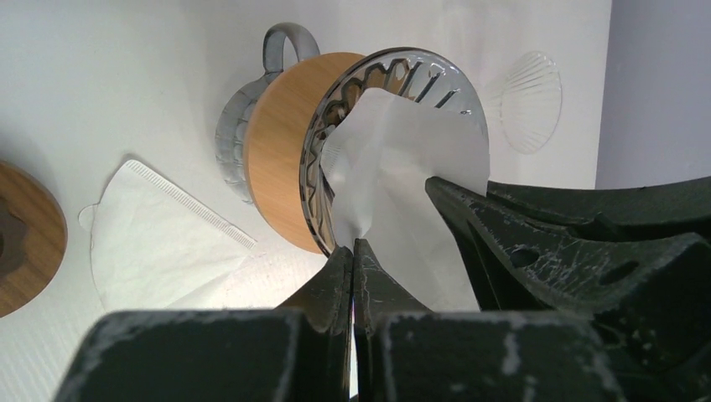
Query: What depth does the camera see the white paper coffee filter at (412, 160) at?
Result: Somewhere near 15.2 cm.
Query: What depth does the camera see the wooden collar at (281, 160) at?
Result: Somewhere near 19.3 cm.
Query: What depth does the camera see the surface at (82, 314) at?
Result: Somewhere near 25.0 cm.
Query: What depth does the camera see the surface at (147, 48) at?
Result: Somewhere near 23.8 cm.
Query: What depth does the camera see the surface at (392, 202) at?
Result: Somewhere near 16.1 cm.
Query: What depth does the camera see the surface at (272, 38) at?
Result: Somewhere near 25.0 cm.
